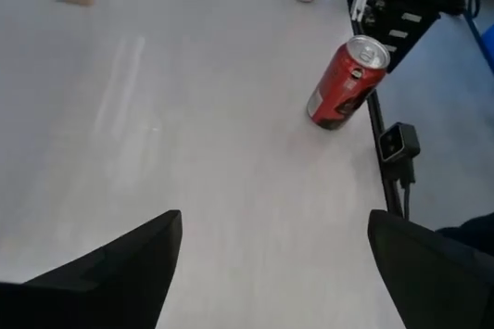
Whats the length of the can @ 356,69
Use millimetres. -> 126 mm
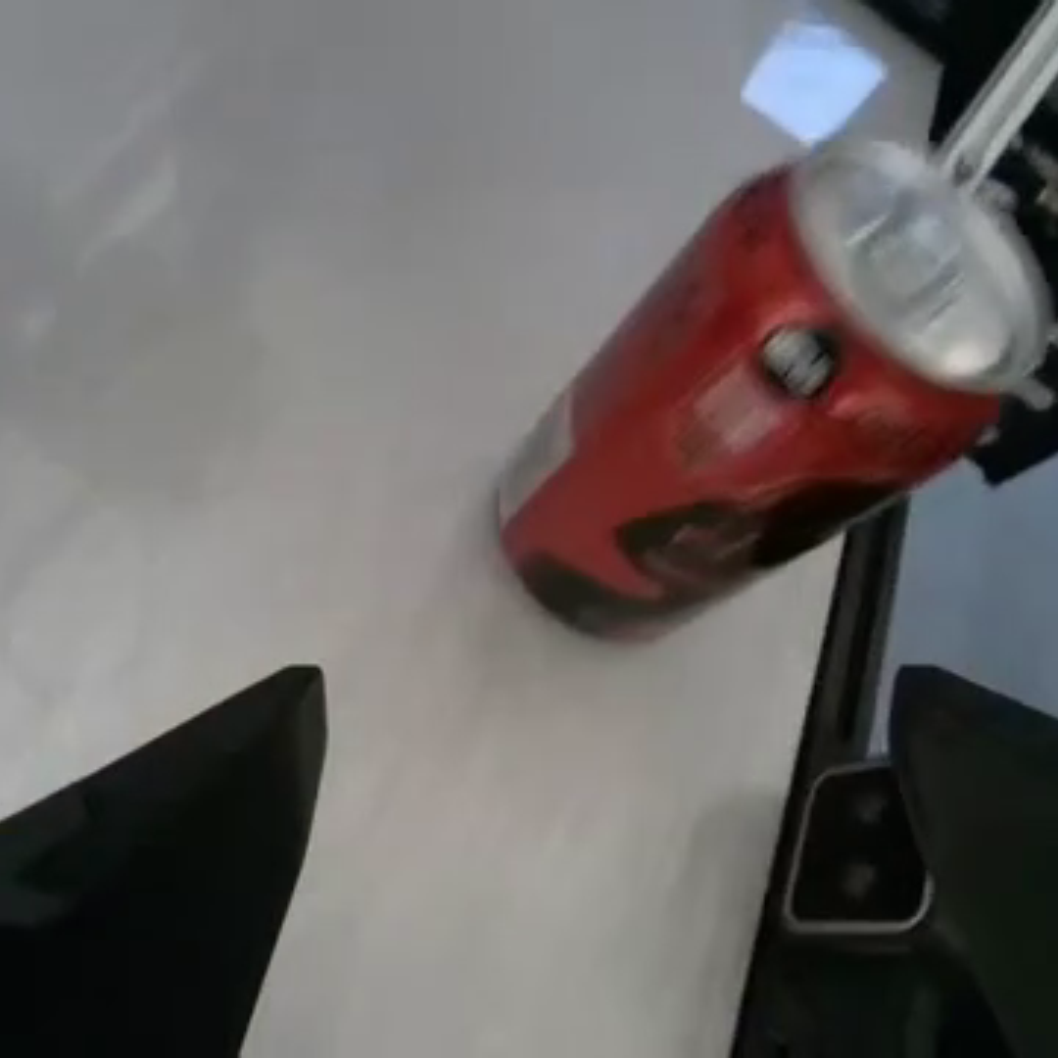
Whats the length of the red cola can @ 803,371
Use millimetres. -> 122 mm
